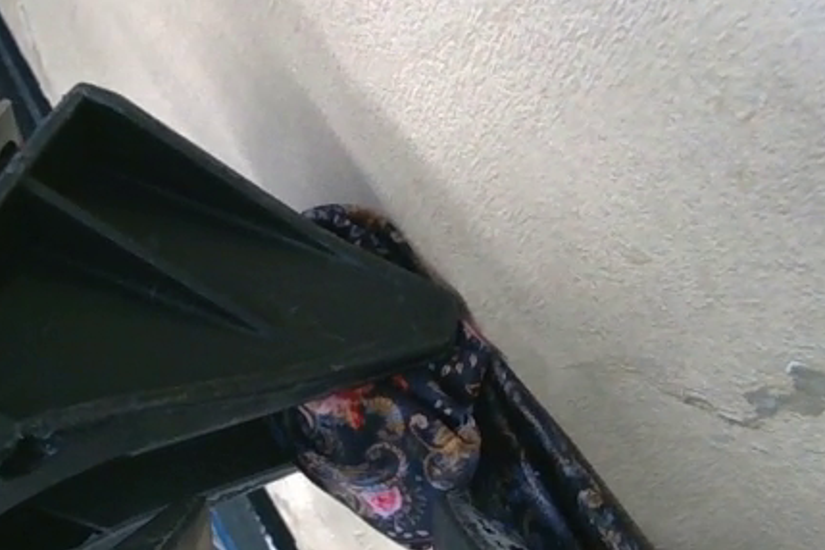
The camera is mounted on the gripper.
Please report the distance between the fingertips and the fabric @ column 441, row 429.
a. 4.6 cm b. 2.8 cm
b
